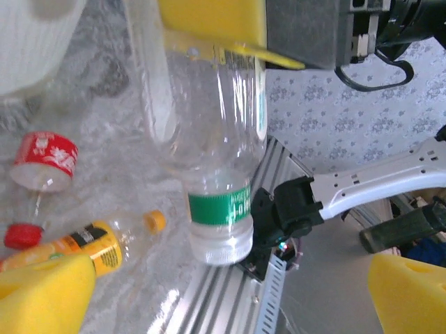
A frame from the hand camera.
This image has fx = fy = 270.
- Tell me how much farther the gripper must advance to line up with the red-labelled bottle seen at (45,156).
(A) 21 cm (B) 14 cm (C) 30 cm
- A
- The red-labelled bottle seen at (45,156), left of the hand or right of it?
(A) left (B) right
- A
